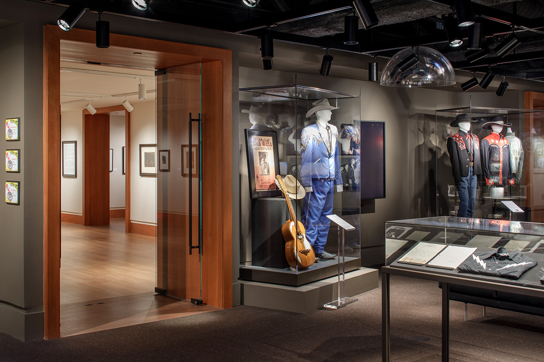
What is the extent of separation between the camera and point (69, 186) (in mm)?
13078

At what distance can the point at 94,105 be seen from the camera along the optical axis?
39.1ft

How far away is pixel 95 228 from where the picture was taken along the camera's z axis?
1195cm

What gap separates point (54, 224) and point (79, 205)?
9.18m

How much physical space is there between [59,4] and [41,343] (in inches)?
114

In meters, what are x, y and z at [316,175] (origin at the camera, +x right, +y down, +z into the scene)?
(0.50, -0.06, 5.41)

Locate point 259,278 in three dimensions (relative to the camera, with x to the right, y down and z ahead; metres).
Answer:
(-0.14, 1.08, 5.36)

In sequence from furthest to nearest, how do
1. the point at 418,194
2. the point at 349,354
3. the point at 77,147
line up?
the point at 77,147, the point at 418,194, the point at 349,354

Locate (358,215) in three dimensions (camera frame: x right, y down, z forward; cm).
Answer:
(109, 43, 605)

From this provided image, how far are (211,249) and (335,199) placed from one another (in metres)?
1.56

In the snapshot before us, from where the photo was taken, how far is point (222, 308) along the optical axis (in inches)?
204

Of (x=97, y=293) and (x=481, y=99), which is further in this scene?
(x=481, y=99)

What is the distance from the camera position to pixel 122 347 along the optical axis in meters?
3.99

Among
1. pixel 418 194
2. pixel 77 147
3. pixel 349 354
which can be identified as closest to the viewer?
pixel 349 354

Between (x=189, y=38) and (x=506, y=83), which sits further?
(x=506, y=83)

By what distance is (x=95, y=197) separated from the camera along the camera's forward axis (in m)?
12.6

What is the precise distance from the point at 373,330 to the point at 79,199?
1036cm

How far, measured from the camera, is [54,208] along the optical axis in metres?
4.20

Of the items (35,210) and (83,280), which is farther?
(83,280)

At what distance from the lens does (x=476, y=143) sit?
24.0ft

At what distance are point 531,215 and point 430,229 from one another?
4.97 metres

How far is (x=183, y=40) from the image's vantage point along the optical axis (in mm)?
4961

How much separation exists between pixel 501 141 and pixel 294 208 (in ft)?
13.2
